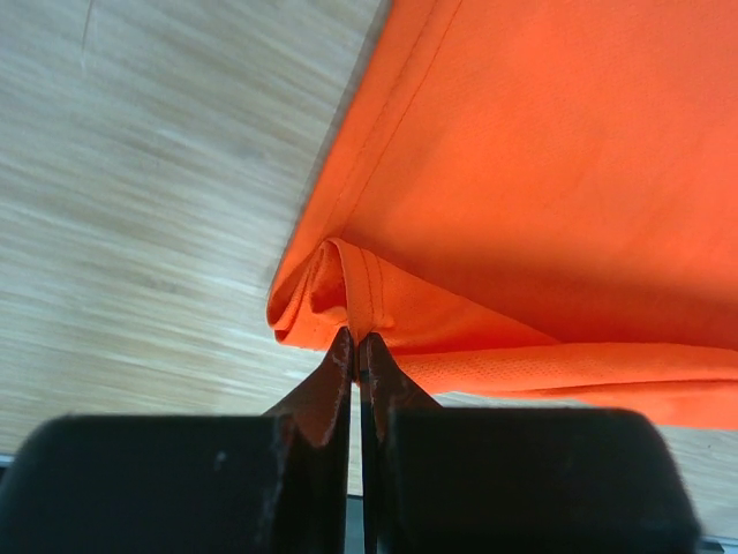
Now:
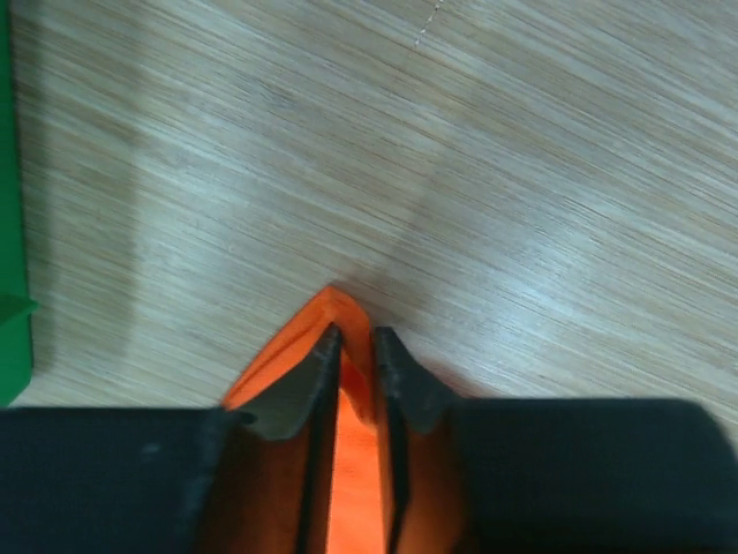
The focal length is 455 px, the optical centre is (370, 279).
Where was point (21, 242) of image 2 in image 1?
out of view
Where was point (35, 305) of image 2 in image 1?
out of view
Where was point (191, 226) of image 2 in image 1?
out of view
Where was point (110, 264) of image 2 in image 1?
out of view
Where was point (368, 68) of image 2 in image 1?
out of view
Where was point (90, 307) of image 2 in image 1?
out of view
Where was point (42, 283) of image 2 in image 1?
out of view
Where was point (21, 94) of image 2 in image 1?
out of view
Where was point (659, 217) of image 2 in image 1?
out of view
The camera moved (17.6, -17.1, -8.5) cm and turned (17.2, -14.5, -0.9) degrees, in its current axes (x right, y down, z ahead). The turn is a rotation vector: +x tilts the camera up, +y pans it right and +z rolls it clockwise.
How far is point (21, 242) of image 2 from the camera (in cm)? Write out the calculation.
Same point in image 1: out of view, so can't triangulate
Estimated depth: about 14.7 cm
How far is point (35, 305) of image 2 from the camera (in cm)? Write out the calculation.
Same point in image 1: out of view, so can't triangulate
Estimated depth: about 14.7 cm
